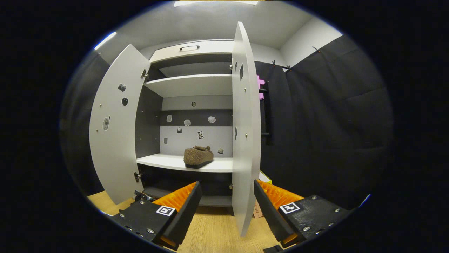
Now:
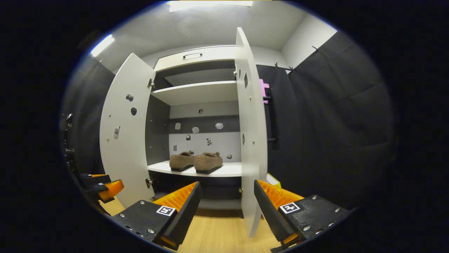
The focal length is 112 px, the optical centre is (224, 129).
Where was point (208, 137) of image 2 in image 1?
[200, 130]
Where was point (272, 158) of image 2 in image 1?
[265, 154]
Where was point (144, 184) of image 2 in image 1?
[133, 178]
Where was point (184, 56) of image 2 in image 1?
[181, 48]
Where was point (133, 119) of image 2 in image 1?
[123, 110]
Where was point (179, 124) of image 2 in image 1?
[171, 116]
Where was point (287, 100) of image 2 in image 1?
[282, 98]
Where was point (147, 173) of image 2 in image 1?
[136, 166]
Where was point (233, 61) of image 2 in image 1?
[230, 55]
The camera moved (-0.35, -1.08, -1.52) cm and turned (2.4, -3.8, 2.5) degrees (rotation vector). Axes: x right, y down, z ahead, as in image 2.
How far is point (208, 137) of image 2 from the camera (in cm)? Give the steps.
Same point in image 1: (200, 130)
Lens distortion: small
Corrected for the turn = (200, 130) rotated by (-2.4, 3.8, -2.5) degrees = (208, 136)
Disparity in y = 136 - 137 = -1 px, too small to triangulate
Estimated depth ≈ 69.6 cm
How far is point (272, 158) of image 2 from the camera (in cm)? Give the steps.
Same point in image 1: (265, 154)
Lens distortion: too large to triangulate
Estimated depth ≈ 75.3 cm
